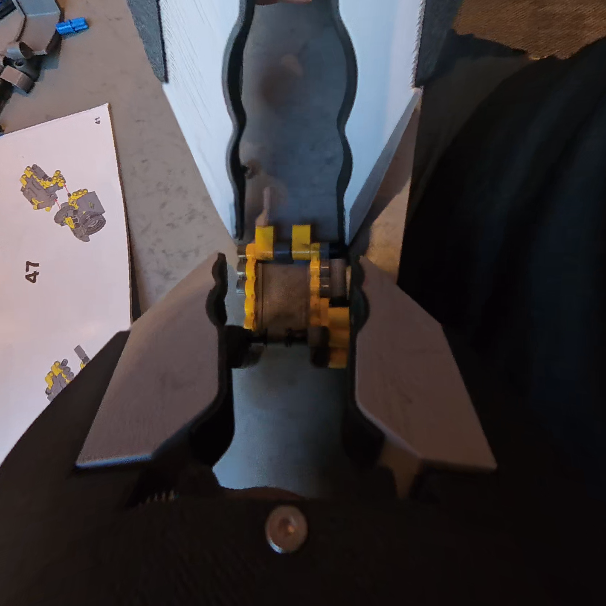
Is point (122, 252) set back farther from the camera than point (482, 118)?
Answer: No
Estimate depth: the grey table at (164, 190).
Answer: 0.166 m
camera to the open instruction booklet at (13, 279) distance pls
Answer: 0.163 m
